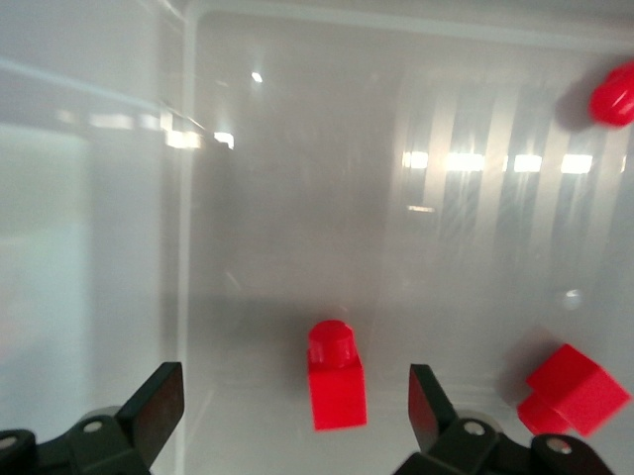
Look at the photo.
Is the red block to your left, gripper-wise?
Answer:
Nope.
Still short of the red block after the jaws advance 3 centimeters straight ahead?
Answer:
Yep.
